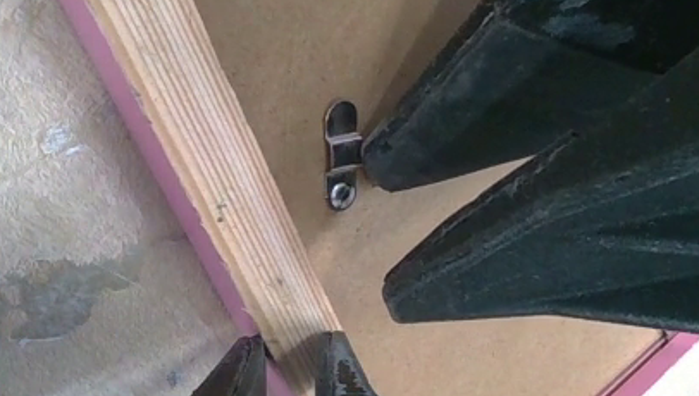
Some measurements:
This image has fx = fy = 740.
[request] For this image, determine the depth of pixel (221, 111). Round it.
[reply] approx. 12 cm
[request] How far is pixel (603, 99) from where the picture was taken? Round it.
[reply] approx. 14 cm
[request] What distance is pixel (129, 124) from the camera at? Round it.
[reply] approx. 13 cm
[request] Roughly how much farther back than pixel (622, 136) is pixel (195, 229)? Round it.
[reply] approx. 4 cm
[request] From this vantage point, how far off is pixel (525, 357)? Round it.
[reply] approx. 20 cm
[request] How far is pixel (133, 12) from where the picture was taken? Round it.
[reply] approx. 11 cm
